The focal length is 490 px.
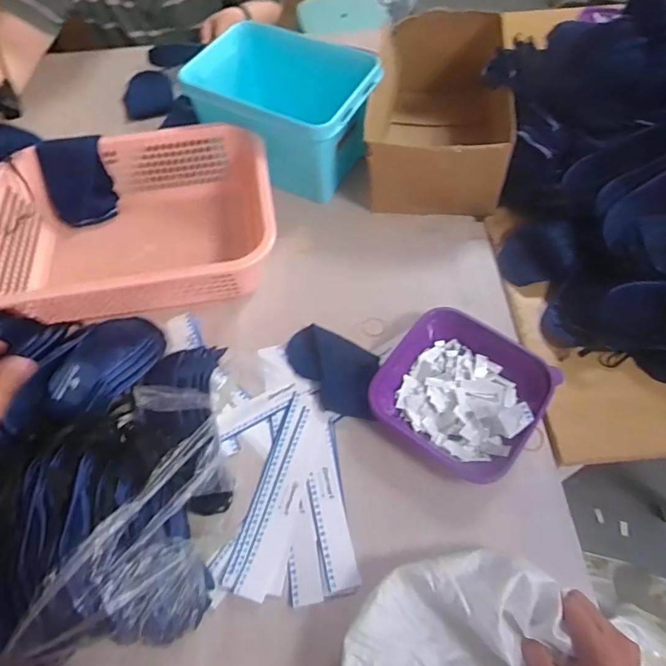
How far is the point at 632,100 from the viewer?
0.709 meters

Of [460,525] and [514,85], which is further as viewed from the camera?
[514,85]

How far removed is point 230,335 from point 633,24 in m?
0.766

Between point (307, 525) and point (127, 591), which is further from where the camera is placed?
point (307, 525)

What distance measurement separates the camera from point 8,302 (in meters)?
0.614

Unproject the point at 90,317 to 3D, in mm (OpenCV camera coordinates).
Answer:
(-335, -22, 679)

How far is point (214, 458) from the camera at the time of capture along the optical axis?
52.1cm

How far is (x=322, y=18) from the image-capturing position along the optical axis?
1701mm

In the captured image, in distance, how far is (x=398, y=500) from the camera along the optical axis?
565 mm

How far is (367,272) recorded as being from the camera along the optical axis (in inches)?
29.29

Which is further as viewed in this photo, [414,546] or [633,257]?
[633,257]

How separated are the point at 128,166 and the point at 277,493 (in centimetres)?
56.6

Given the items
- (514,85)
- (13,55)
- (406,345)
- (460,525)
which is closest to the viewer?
(460,525)

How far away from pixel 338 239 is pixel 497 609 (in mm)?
545

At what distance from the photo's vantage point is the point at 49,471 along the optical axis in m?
0.479

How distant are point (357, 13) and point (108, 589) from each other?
6.374ft

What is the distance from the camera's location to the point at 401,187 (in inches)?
29.38

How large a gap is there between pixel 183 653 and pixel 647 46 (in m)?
1.007

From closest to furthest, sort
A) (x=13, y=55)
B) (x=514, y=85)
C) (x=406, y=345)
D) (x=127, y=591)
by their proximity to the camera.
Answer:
(x=127, y=591) < (x=406, y=345) < (x=514, y=85) < (x=13, y=55)

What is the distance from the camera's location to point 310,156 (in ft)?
2.419

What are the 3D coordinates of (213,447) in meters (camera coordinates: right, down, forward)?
(-0.127, 0.121, 0.519)

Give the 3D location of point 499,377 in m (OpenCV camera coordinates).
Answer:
(0.215, 0.058, 0.630)

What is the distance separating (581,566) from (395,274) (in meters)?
0.438
